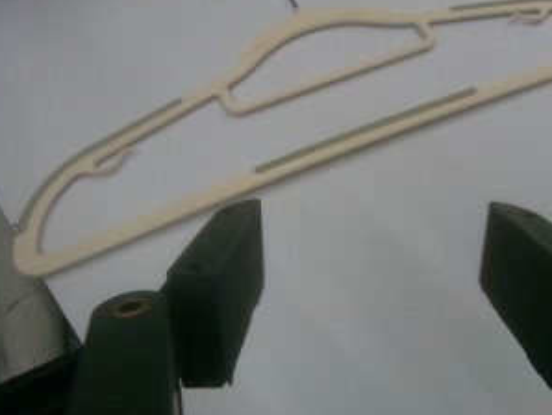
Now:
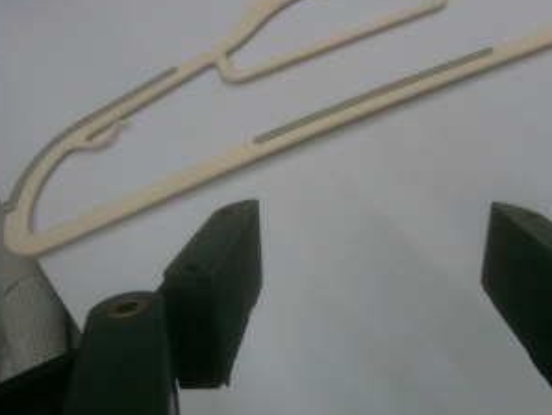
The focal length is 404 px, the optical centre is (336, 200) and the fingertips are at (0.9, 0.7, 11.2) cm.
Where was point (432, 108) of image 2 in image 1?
[421, 142]
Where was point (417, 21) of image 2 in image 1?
[408, 60]
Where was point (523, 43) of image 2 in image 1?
[504, 84]
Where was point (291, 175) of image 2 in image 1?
[289, 202]
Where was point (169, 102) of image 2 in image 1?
[174, 132]
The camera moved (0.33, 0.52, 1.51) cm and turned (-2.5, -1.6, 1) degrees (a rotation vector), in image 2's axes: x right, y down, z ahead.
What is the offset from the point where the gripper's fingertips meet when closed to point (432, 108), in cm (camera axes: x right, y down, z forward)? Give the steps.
Match in image 1: (421, 142)
Lens distortion: small
Corrected for the turn = (421, 142) rotated by (2.5, 1.6, -1) degrees = (432, 122)
Disparity in y = 122 - 108 = 14 px
Pixels from centre = 122 - 200 = -78 px
Depth = (focal length * move down - pixels from centre * move ahead) / disparity = (404 * 0.52 - (-78) * 1.51) / 14 = (210.08 - (-117.78)) / 14 = 327.86 / 14 = 23.4 cm
Right of the camera = (x - centre x) * depth / focal length = (432 - 336) * 23.4 / 404 = 5.6 cm
Down from the camera = (y - centre y) * depth / focal length = (108 - 200) * 23.4 / 404 = -5.3 cm
Offset = (right, down, depth) - fingertips = (5.6, -5.3, 23.4) - (0.9, 0.7, 11.2) = (4.7, -6.0, 12.2) cm
Is that point where the fingertips would close? no
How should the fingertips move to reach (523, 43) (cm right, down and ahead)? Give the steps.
Match in image 1: (504, 84)
Lens distortion: small
Corrected for the turn = (504, 84) rotated by (2.5, 1.6, -1) degrees = (518, 60)
Disparity in y = 60 - 43 = 17 px
Pixels from centre = 60 - 200 = -140 px
Depth = (focal length * move down - pixels from centre * move ahead) / disparity = (404 * 0.52 - (-140) * 1.51) / 17 = (210.08 - (-211.4)) / 17 = 421.48 / 17 = 24.8 cm
Right of the camera = (x - centre x) * depth / focal length = (523 - 336) * 24.8 / 404 = 11.5 cm
Down from the camera = (y - centre y) * depth / focal length = (43 - 200) * 24.8 / 404 = -9.6 cm
Offset = (right, down, depth) - fingertips = (11.5, -9.6, 24.8) - (0.9, 0.7, 11.2) = (10.6, -10.3, 13.6) cm
Is that point where the fingertips would close? no
